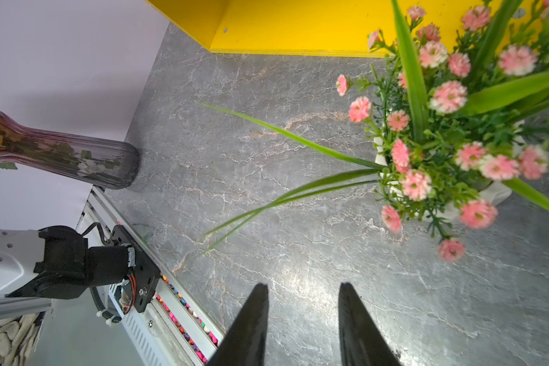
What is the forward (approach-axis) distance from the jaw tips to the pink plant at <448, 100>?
2.6cm.
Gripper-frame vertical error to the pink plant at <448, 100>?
7.0cm up.
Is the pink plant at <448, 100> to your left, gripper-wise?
Nope.
